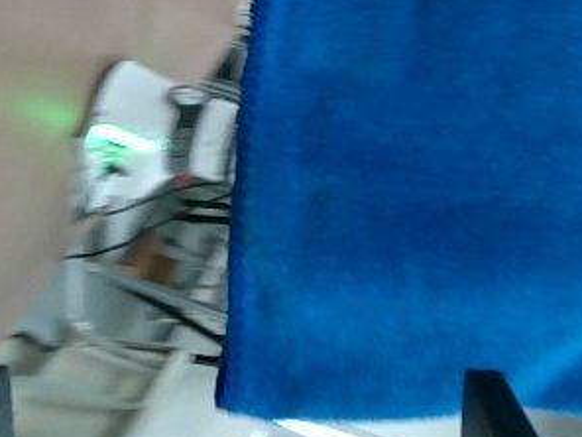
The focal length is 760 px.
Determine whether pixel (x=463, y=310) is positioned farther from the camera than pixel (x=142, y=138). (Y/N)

N

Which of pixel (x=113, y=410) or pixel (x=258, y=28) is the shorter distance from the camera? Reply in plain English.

Comparing pixel (x=113, y=410) with pixel (x=258, y=28), the nearer to the camera is pixel (x=258, y=28).

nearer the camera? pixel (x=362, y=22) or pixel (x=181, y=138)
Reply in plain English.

Comparing how far pixel (x=362, y=22) and pixel (x=181, y=138) are from the camera, the nearer is pixel (x=362, y=22).

